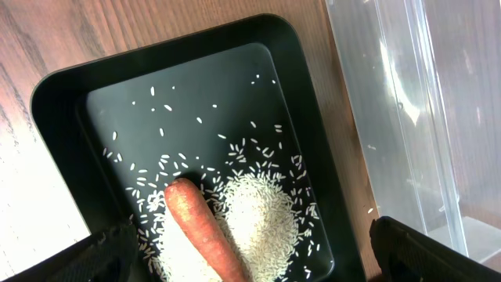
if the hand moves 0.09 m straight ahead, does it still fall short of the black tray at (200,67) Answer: yes
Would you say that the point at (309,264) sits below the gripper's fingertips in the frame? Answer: yes
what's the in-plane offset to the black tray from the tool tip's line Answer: left 0.043 m, up 0.034 m
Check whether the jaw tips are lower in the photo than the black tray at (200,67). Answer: yes
